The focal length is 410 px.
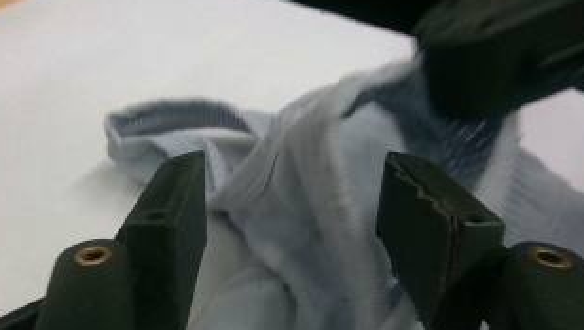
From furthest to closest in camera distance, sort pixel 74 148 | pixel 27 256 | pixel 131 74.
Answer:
pixel 131 74, pixel 74 148, pixel 27 256

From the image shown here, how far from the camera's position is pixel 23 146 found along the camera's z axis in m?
0.241

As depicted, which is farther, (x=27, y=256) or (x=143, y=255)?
(x=27, y=256)

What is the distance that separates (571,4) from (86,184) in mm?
229

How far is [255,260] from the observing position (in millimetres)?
191

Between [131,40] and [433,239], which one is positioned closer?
[433,239]

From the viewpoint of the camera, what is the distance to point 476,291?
76 mm

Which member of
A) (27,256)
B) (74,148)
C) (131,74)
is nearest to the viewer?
(27,256)

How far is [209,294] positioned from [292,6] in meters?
0.316

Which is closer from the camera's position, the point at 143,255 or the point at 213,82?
the point at 143,255

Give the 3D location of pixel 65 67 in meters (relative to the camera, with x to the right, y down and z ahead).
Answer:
(-0.175, -0.076, 0.303)

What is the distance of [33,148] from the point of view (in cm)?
24.1

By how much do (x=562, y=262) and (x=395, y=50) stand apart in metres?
0.330

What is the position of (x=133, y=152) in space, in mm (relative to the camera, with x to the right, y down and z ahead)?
(-85, -7, 213)

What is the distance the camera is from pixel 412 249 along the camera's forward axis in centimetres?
8.8

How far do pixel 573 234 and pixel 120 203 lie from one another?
0.239 meters

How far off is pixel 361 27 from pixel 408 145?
25.4 cm

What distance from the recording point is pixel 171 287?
0.240 ft

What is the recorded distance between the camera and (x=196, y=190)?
0.093 meters

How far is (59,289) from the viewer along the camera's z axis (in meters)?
0.059

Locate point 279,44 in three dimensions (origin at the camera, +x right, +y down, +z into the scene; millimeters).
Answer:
(-12, -106, 362)

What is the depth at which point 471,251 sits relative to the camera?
0.242 ft

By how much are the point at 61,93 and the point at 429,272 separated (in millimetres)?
287
